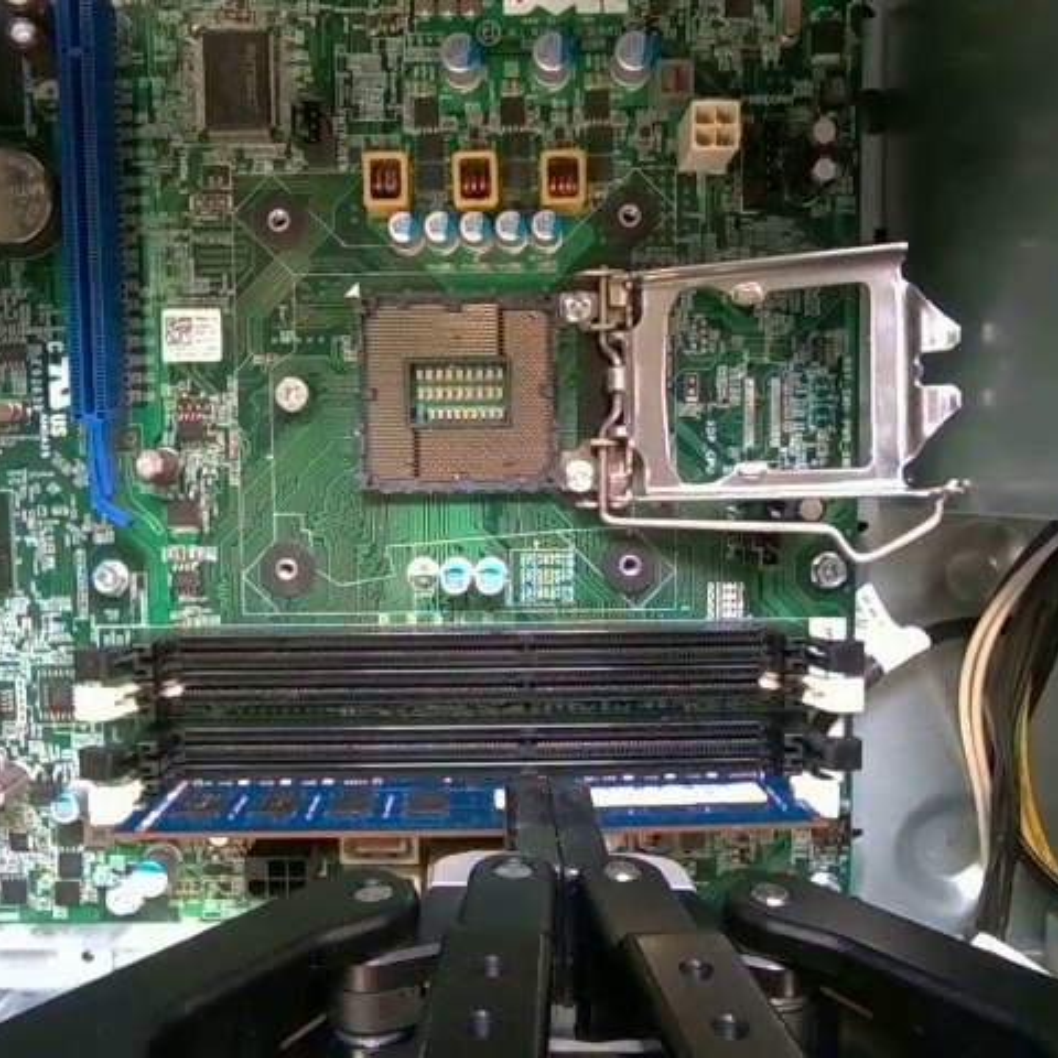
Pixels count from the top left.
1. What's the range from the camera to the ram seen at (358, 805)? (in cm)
17.0 cm.
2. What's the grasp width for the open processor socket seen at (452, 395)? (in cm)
4.0 cm.
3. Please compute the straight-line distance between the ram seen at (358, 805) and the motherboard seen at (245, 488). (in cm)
7.2 cm.
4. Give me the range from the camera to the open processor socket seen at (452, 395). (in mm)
188 mm.
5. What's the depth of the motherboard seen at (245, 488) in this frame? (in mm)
191 mm.
